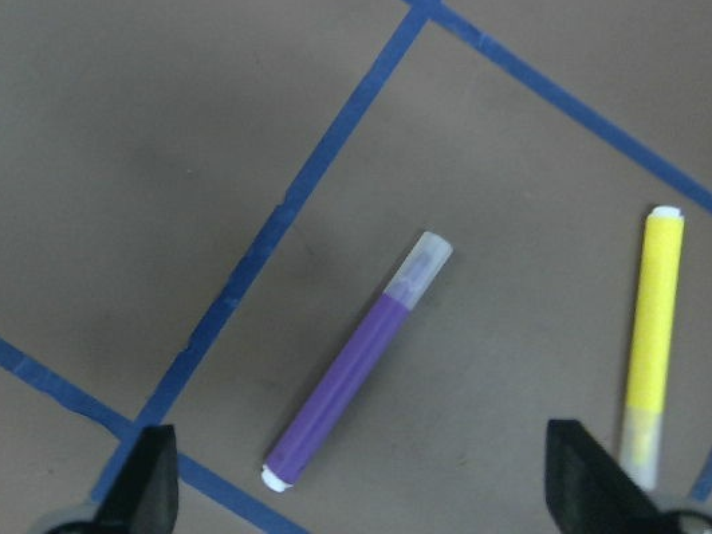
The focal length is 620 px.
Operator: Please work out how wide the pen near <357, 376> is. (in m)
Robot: 0.015 meters
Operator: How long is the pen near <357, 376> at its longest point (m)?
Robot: 0.125 meters
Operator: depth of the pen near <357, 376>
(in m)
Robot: 0.258 meters
